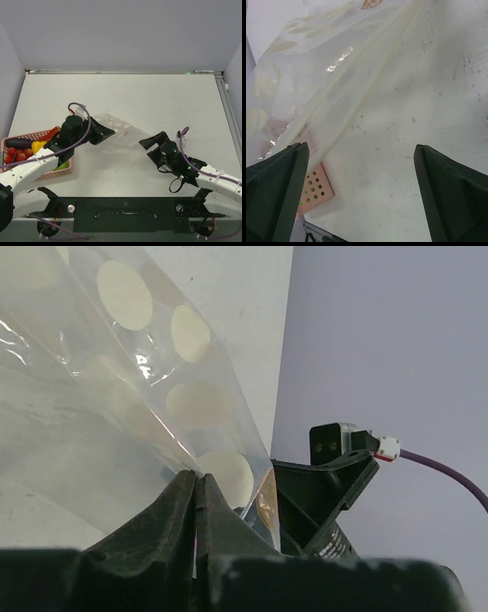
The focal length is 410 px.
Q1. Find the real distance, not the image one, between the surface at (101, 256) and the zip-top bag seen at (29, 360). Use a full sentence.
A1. distance from the surface at (101, 256) to the zip-top bag seen at (29, 360) is roughly 9.9 centimetres

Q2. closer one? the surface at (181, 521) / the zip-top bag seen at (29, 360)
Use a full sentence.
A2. Measured from the camera, the closer of the surface at (181, 521) and the zip-top bag seen at (29, 360) is the surface at (181, 521).

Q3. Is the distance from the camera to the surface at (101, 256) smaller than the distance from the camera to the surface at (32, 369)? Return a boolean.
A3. false

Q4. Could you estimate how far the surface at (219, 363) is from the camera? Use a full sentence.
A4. The distance between the lens and the surface at (219, 363) is 48.9 centimetres.

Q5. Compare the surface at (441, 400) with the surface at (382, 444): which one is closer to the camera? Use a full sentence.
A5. Looking at the surface at (441, 400) and the surface at (382, 444), the camera sits closer to the surface at (382, 444).

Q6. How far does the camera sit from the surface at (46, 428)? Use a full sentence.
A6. From the lens, the surface at (46, 428) is about 27.1 centimetres away.

